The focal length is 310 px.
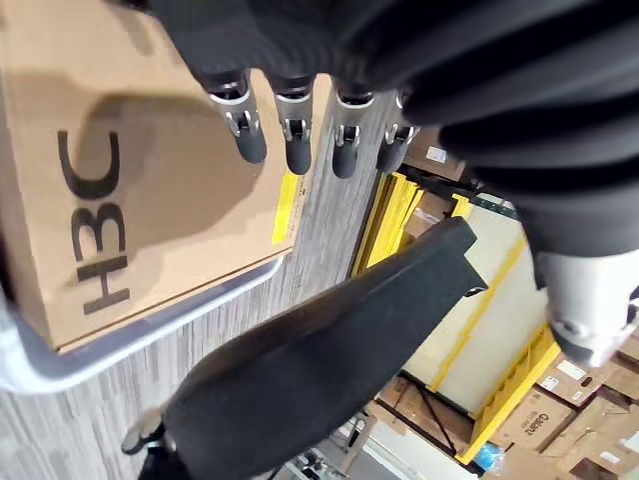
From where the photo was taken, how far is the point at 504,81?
0.05m

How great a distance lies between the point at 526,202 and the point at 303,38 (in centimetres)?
5.7

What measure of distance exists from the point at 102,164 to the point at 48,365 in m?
0.24

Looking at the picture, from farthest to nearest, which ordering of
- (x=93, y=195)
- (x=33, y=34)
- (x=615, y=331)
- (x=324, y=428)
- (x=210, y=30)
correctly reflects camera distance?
(x=93, y=195) → (x=33, y=34) → (x=324, y=428) → (x=615, y=331) → (x=210, y=30)

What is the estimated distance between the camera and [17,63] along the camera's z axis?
18.4cm

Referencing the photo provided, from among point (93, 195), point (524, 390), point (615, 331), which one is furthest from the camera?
point (524, 390)

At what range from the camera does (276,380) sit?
12.9cm

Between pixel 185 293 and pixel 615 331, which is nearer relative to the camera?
pixel 615 331

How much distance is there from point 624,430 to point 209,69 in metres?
2.14

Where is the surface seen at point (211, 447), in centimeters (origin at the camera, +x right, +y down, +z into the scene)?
(-5.0, 8.3, 13.6)

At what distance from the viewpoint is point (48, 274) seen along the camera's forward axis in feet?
0.81

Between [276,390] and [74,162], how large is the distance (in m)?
0.23

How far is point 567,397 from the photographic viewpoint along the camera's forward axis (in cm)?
149.9

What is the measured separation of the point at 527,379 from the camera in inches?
59.53

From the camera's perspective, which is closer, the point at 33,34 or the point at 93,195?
the point at 33,34

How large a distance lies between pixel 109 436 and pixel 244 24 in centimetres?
151.9

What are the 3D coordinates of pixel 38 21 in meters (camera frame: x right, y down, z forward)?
(-0.172, -0.142, 0.180)

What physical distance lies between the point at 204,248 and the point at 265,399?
0.903 ft

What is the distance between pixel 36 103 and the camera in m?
0.20

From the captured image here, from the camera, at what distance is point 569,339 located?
9.7 centimetres

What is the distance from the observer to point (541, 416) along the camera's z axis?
158.8 centimetres

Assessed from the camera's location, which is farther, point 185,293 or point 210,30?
point 185,293

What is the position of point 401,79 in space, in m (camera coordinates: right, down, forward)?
(0.015, -0.035, 0.060)
